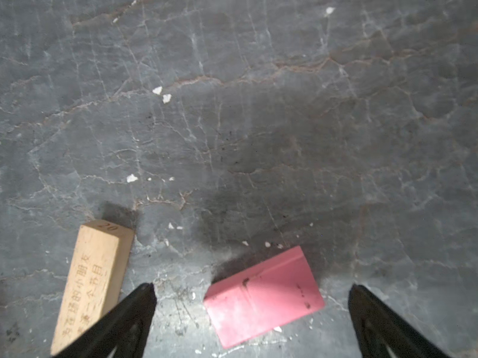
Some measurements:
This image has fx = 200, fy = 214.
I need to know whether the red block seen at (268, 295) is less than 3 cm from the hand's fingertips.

yes

